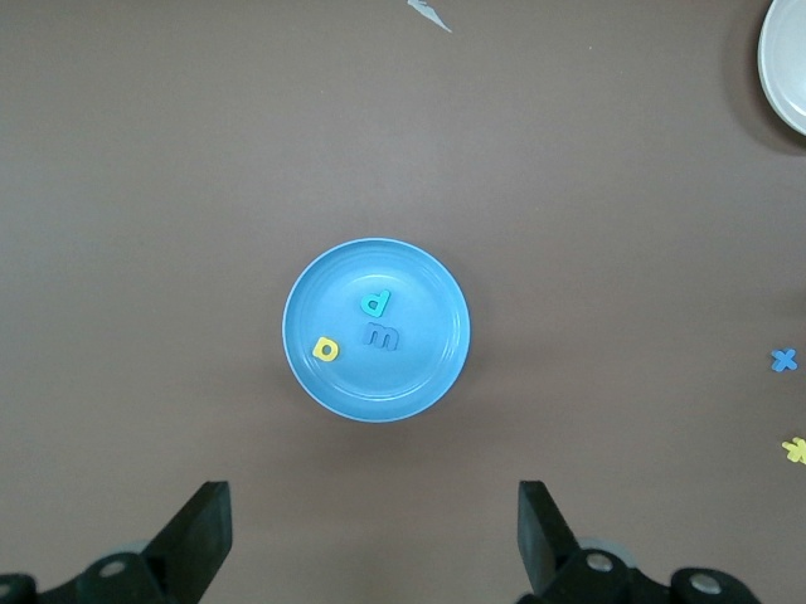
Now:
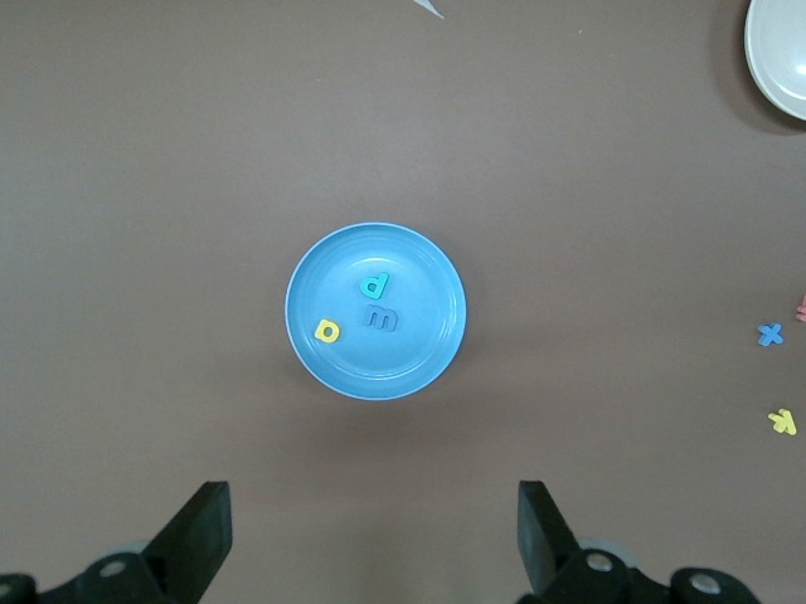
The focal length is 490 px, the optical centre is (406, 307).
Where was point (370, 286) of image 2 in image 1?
[371, 303]
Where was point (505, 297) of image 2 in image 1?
[510, 317]
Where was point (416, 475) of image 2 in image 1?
[415, 500]
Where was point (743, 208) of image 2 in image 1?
[756, 229]
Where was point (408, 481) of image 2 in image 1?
[407, 507]
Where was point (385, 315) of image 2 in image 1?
[386, 333]
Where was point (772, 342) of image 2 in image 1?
[786, 368]
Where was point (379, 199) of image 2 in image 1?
[382, 214]
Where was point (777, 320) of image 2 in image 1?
[791, 345]
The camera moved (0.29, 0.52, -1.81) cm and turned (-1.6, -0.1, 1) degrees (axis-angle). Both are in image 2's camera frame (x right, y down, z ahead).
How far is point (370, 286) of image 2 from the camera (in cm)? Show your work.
Match in image 1: (371, 303)
Lens distortion: small
Corrected for the turn = (371, 303) rotated by (1.6, 0.1, -1) degrees = (372, 290)
Parallax in y = 290 - 286 = 4 px, too small to triangulate
Depth: about 54.7 cm
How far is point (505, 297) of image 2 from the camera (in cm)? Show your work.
Match in image 1: (510, 317)
Lens distortion: small
Corrected for the turn = (510, 317) rotated by (1.6, 0.1, -1) degrees = (511, 301)
Parallax in x = 511 - 505 = 6 px, too small to triangulate
Depth: about 55.9 cm
